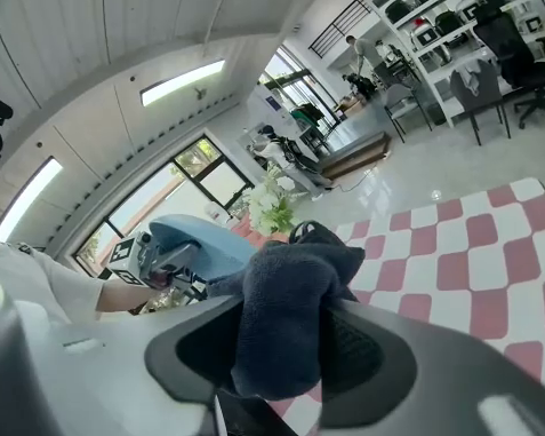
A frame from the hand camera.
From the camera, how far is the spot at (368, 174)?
about 7.6 feet
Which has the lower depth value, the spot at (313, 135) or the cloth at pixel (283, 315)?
the cloth at pixel (283, 315)
